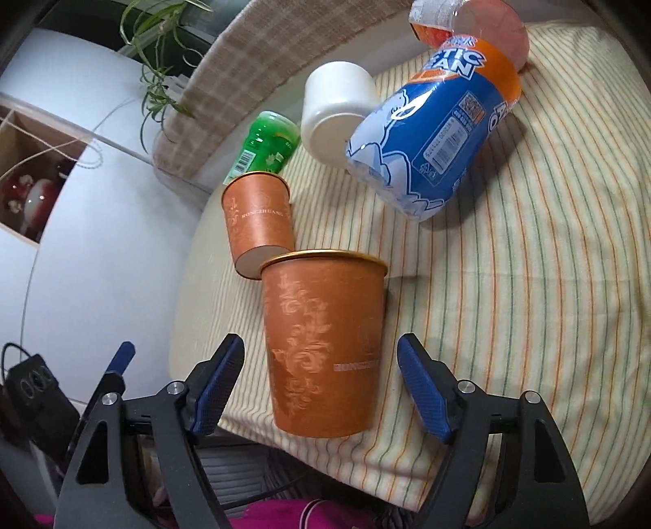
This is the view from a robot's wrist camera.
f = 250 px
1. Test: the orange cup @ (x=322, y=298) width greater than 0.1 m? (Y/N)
N
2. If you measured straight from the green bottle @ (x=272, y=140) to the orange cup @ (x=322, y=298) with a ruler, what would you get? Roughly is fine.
26 cm
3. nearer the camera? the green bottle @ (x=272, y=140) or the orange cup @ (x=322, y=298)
the orange cup
